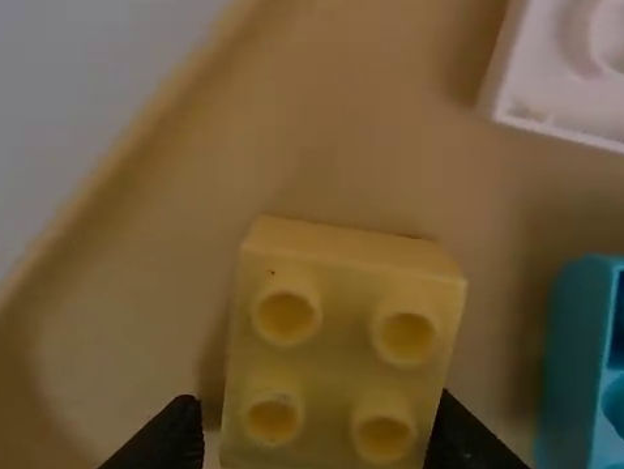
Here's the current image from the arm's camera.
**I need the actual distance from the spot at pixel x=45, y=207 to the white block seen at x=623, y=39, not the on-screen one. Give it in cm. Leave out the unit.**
9.8

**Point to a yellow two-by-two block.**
x=342, y=348

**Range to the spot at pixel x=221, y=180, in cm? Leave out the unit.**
8.8

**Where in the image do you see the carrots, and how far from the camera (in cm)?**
no carrots visible

